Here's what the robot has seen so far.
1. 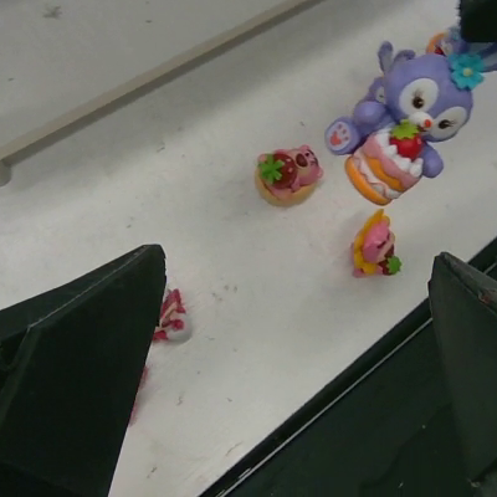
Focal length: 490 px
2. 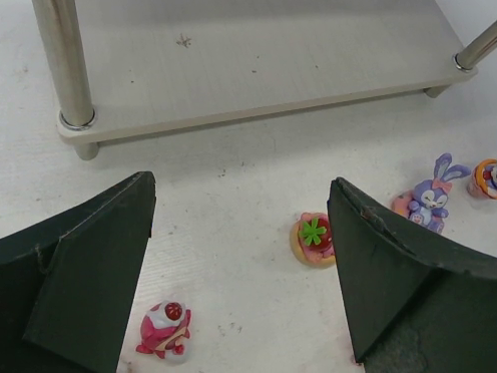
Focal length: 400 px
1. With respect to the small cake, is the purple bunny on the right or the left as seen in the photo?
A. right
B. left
A
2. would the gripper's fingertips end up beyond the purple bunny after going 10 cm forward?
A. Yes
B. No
B
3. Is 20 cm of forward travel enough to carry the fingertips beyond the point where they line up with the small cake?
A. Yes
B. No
A
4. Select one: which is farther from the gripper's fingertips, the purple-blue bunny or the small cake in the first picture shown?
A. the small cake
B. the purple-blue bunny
A
